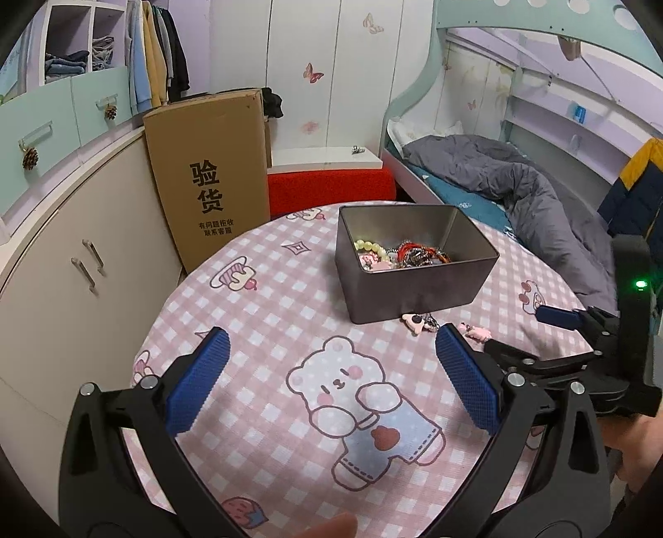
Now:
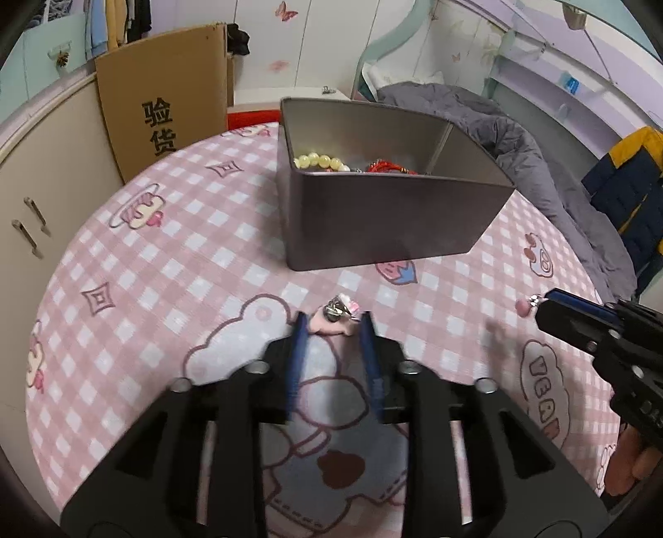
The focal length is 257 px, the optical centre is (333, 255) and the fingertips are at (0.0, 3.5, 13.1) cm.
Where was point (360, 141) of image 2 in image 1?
[392, 227]
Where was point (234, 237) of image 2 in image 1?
[313, 299]
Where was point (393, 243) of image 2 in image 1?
[418, 304]
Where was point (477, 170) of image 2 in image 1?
[475, 245]
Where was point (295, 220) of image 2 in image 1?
[358, 297]
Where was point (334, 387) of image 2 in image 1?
[381, 388]
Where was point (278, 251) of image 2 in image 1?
[343, 308]
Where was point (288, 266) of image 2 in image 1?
[351, 320]
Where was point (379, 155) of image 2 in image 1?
[406, 236]
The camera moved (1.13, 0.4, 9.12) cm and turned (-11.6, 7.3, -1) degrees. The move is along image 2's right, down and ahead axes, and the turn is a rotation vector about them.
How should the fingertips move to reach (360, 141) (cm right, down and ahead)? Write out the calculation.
Same point in image 1: (392, 227)
Lens distortion: too large to triangulate
Depth: about 18.6 cm
Right of the camera: about 2.1 cm
Down from the camera: about -8.9 cm
From the fingertips = (right, down, depth) - fingertips = (2.1, -8.9, 18.6) - (0.0, 3.5, 13.1) = (2.1, -12.4, 5.5) cm
Between the fingers? no
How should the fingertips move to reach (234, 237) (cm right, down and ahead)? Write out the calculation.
Same point in image 1: (313, 299)
Lens distortion: too large to triangulate
Depth: about 15.4 cm
Right of the camera: about -6.3 cm
Down from the camera: about -1.1 cm
From the fingertips = (right, down, depth) - fingertips = (-6.3, -1.1, 15.4) - (0.0, 3.5, 13.1) = (-6.3, -4.6, 2.3) cm
Between the fingers? no
